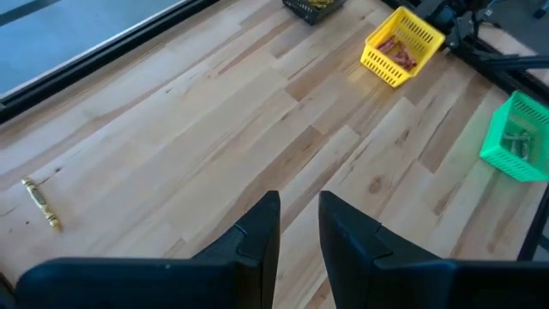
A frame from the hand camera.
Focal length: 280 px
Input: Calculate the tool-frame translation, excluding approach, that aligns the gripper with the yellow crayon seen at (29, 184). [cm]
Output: Left: 34.9 centimeters, then down: 10.9 centimeters
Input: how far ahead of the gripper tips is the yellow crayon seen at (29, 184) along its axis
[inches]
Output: 9.6 inches
